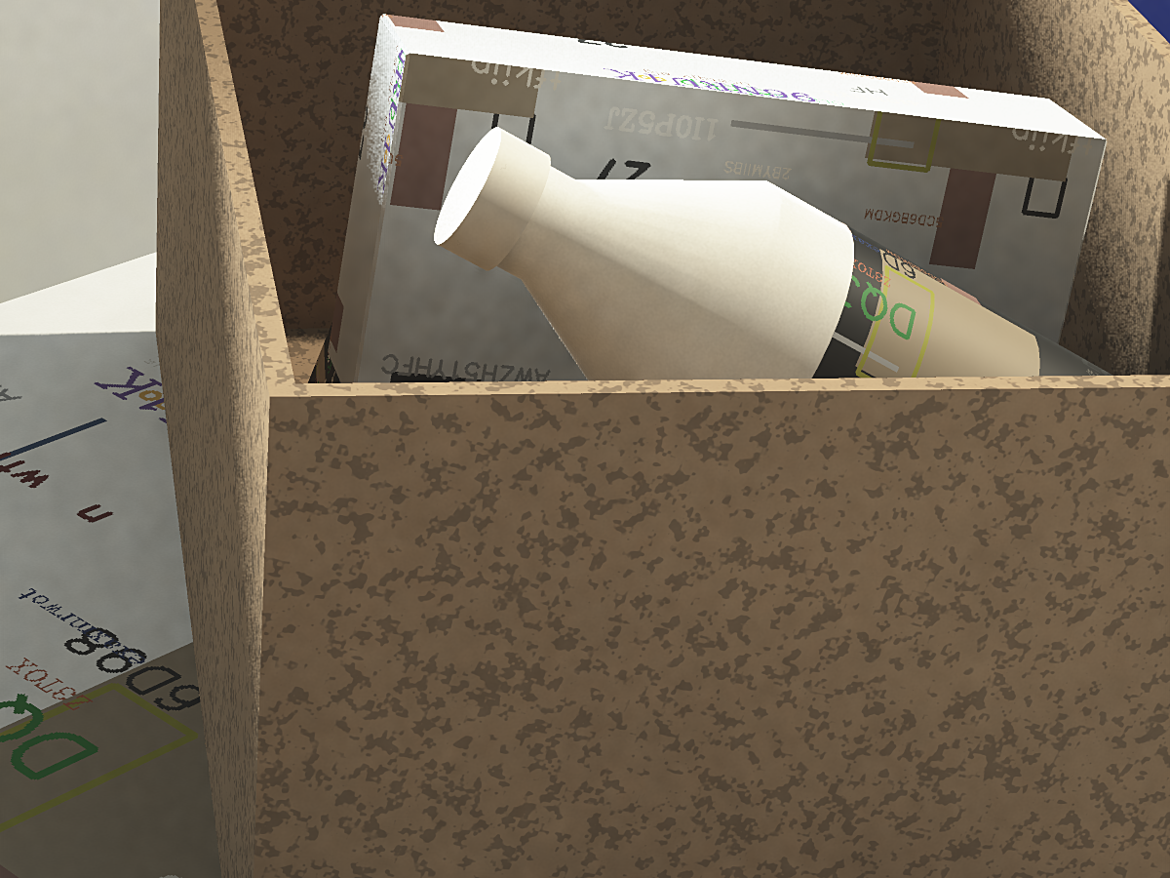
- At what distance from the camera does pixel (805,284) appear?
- 67.3 centimetres
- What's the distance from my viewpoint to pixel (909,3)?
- 98.0 centimetres
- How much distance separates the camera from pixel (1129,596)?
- 64.4 centimetres
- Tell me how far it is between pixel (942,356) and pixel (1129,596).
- 7.5 centimetres
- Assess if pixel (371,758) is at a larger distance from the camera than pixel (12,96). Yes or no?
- no
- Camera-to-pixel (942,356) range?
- 68.4 centimetres
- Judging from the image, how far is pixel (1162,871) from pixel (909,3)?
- 38.3 centimetres
